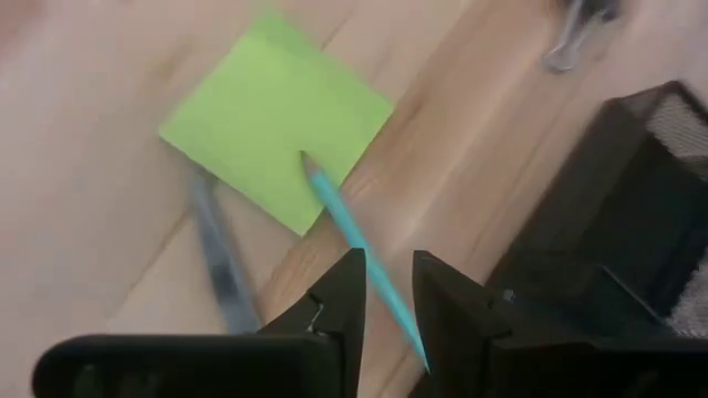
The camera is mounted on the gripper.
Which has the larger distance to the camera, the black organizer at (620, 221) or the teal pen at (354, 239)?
black organizer

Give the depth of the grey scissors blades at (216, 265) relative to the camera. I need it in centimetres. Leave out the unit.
15.5

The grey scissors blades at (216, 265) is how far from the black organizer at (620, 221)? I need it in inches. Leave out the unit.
8.5

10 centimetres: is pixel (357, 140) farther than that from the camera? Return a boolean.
true

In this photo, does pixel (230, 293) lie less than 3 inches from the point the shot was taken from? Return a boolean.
false

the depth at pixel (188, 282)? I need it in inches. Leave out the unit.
6.1

